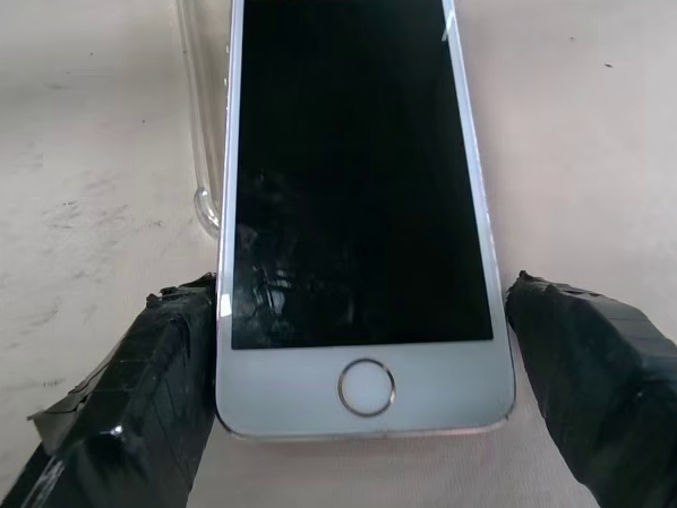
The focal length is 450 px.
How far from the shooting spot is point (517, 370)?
3.71 inches

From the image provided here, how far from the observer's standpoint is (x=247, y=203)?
9.5 cm

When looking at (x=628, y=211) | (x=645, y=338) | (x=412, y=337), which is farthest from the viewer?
(x=628, y=211)

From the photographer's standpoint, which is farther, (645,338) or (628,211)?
(628,211)

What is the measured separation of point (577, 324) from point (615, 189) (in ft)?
0.179

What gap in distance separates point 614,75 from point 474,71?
0.038 m

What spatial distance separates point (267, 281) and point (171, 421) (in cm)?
3.3

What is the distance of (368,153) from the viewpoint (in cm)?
10.0

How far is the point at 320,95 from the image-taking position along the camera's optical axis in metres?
0.104

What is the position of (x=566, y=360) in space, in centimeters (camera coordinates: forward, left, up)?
(7.6, -3.9, -1.8)

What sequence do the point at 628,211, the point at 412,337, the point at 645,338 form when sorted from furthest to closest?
1. the point at 628,211
2. the point at 412,337
3. the point at 645,338

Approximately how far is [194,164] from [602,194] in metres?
0.102

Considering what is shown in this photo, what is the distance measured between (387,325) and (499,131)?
62 mm

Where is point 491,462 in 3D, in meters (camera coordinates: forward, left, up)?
(0.089, -0.031, -0.042)

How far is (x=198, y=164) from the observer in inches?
4.39

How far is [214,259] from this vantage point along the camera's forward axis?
10.3 centimetres

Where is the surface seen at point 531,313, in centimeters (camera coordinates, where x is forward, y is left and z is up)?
(8.9, -3.8, -1.2)

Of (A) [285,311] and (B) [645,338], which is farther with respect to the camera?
(A) [285,311]

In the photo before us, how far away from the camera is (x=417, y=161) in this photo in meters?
0.099

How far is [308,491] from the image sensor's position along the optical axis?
86mm

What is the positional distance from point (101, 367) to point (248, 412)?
2.8cm

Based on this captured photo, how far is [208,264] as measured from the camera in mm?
103
